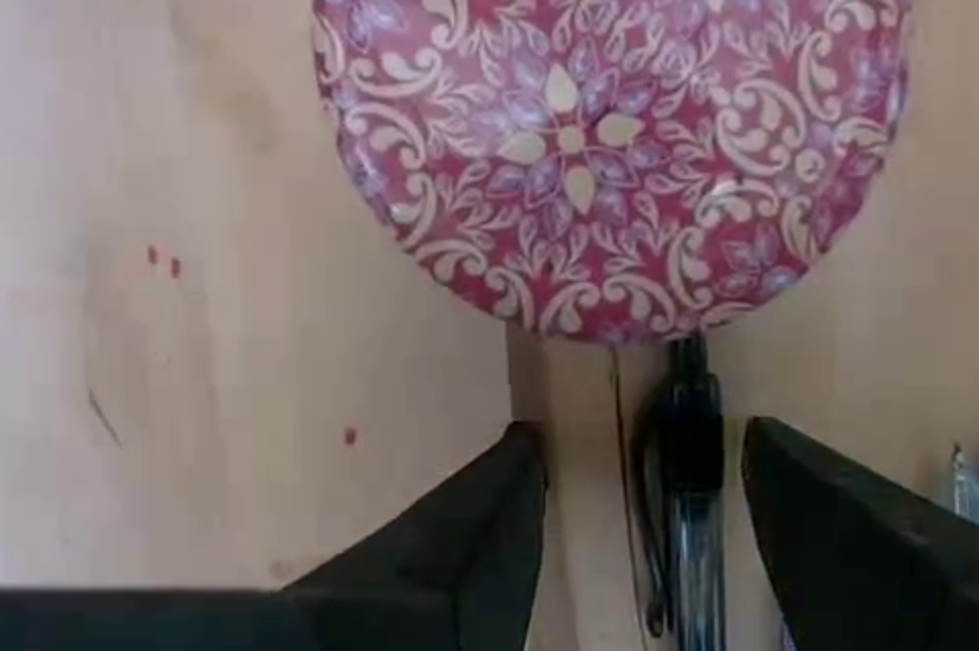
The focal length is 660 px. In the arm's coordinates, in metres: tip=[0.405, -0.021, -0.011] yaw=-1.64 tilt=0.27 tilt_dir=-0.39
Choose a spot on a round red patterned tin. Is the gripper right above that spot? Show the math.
Round red patterned tin: at (609, 125)
Going straight down, the gripper lands at: (645, 442)
Gap right in the picture: about -0.012 m
Gap up in the picture: about 0.041 m
Picture right, in the arm's axes = (cos(yaw), sin(yaw)) = (cos(-1.64), sin(-1.64)) = (-0.069, -0.998)
Picture up, in the arm's axes = (-sin(yaw), cos(yaw)) = (0.998, -0.069)
Move = gap right * picture right + gap up * picture up = -0.012 * (-0.069, -0.998) + 0.041 * (0.998, -0.069) = (0.042, 0.009) m
Target = tip + move = (0.405, -0.021) + (0.042, 0.009) = (0.447, -0.012) m
Length of the move = sqrt(0.042^2 + 0.009^2) = 0.043 m
Lined up (within 0.02 m)? 0.043 >= 0.02, so no
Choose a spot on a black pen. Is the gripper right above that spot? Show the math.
Black pen: at (684, 479)
Going straight down, the gripper lands at: (645, 442)
Gap right in the picture: about 0.005 m
Gap up in the picture: about -0.005 m
Picture right, in the arm's axes = (cos(yaw), sin(yaw)) = (cos(-1.64), sin(-1.64)) = (-0.069, -0.998)
Picture up, in the arm's axes = (-sin(yaw), cos(yaw)) = (0.998, -0.069)
Move = gap right * picture right + gap up * picture up = 0.005 * (-0.069, -0.998) + (-0.005) * (0.998, -0.069) = (-0.005, -0.005) m
Target = tip + move = (0.405, -0.021) + (-0.005, -0.005) = (0.400, -0.026) m
Length of the move = sqrt((-0.005)^2 + (-0.005)^2) = 0.007 m
Lined up (within 0.02 m)? 0.007 < 0.02, so yes
